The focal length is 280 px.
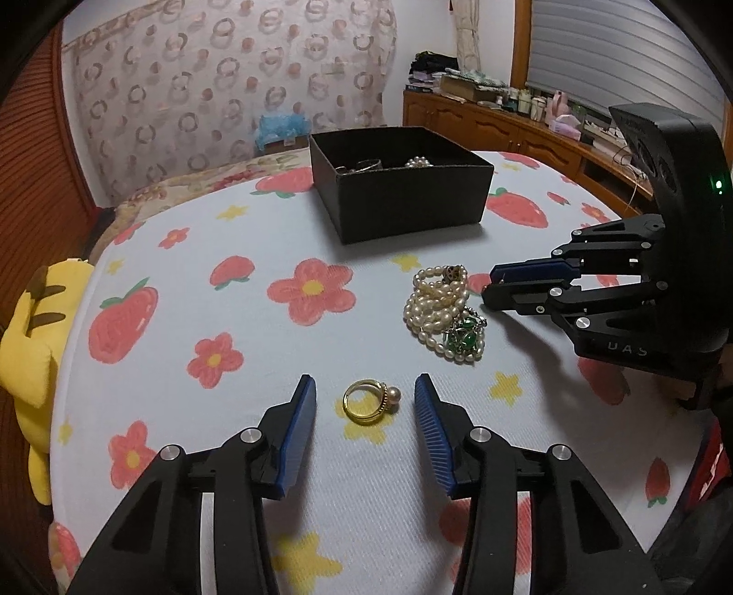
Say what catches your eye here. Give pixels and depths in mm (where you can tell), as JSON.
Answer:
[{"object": "black box", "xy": [403, 203], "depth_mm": 192}, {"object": "pearl necklace", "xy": [437, 304]}, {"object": "gold ring", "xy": [370, 401]}, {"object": "tablecloth", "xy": [193, 283], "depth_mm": 183}, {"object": "green pendant", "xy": [465, 336], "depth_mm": 142}]

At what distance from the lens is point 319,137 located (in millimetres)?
240

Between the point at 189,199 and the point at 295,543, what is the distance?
3.951 feet

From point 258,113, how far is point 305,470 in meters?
2.138

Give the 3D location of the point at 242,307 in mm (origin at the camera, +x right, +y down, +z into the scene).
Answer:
(-79, -2, 168)

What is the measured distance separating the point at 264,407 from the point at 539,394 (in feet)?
0.473

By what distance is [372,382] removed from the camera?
13.2 cm

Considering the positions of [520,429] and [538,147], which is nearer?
[520,429]

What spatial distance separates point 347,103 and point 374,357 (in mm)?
2177

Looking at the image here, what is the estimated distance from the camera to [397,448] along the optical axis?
114 millimetres

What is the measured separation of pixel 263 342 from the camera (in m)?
0.151

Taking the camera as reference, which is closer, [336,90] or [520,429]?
[520,429]

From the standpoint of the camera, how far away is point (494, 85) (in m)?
1.168

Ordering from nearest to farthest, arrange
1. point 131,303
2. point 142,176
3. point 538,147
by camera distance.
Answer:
point 131,303 < point 538,147 < point 142,176

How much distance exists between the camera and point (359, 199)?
18.0cm

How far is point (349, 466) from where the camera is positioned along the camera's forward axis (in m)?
0.109

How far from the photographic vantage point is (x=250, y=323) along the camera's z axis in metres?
0.159

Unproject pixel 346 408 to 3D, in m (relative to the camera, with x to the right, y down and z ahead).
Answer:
(-0.009, 0.045, 0.126)
